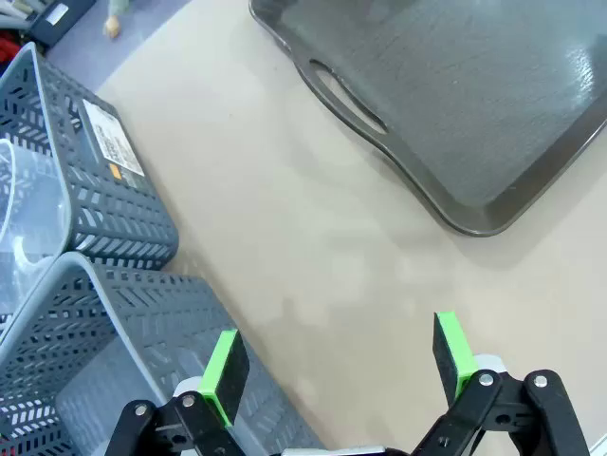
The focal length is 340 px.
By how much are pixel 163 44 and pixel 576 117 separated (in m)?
0.40

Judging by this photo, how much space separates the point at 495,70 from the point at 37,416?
576 millimetres

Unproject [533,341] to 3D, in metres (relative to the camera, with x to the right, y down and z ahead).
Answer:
(0.169, 0.080, 0.207)

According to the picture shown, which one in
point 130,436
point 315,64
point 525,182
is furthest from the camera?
point 315,64

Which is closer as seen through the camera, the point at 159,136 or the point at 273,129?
the point at 273,129

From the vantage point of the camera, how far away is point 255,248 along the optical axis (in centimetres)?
26.3

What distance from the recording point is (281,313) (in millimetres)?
253

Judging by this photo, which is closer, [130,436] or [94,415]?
[130,436]

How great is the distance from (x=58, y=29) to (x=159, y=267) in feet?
8.67

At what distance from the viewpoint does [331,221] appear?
0.823 feet

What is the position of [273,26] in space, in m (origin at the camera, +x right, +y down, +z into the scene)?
(-0.027, -0.174, 0.253)

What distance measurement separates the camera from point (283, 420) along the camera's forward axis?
0.697 ft

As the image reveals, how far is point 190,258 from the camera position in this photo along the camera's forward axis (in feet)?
0.90

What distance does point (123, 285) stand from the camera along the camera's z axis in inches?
6.43

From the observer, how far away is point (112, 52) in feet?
5.09

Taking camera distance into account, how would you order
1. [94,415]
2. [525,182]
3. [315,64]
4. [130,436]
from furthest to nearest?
[94,415] > [315,64] > [525,182] > [130,436]

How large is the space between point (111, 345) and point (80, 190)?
17.9 centimetres

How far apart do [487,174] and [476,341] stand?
0.12m

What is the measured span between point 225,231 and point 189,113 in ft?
0.39

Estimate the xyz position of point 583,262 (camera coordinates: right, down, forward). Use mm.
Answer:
(213, 22, 202)

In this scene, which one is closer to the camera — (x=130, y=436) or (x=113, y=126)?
(x=130, y=436)

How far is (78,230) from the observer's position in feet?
0.52

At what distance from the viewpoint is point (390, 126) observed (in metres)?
0.24
